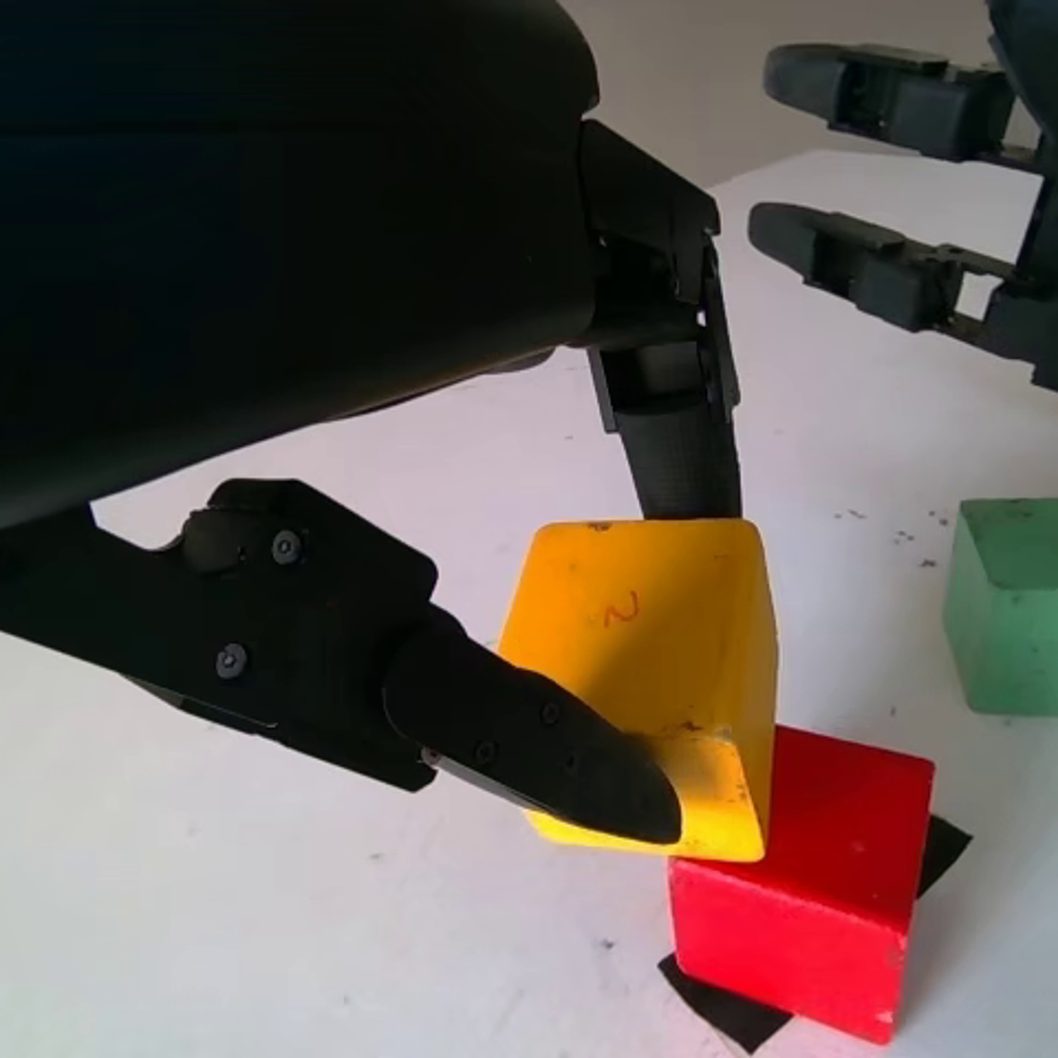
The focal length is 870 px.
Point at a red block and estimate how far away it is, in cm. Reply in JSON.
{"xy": [801, 931], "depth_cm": 17.8}
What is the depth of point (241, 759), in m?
0.30
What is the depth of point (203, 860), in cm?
26.5
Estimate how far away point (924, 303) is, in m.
0.30
